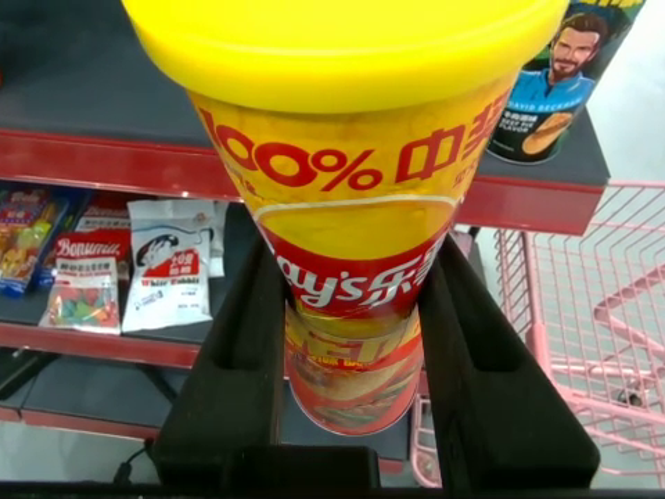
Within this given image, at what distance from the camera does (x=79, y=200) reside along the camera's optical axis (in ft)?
2.622

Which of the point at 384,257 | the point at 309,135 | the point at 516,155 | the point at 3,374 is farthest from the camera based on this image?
the point at 3,374

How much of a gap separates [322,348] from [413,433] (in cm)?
97.9

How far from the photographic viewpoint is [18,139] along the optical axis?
1.102 feet

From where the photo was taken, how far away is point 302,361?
0.130 metres

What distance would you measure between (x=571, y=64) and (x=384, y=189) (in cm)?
27.0

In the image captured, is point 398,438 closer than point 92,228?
No

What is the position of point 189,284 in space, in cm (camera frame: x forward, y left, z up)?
(70.2, 22.8, -5.6)

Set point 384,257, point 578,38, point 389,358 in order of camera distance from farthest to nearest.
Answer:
point 578,38
point 389,358
point 384,257

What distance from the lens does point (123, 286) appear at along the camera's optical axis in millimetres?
710

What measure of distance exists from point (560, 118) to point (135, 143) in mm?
301

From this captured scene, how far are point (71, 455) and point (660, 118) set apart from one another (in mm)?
2430

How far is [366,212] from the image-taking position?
69mm

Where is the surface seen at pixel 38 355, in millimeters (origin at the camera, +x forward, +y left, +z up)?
(1022, 693, -249)

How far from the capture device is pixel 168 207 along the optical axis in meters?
0.750

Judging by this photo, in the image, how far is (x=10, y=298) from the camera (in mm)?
699

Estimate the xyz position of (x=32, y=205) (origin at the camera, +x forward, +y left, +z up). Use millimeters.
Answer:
(765, 529, 77)

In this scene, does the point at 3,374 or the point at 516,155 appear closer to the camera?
the point at 516,155

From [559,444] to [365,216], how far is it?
45 millimetres

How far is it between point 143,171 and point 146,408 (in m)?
0.836

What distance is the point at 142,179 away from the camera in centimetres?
34.6

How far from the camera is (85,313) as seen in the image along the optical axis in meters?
0.685

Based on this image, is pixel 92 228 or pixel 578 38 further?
pixel 92 228
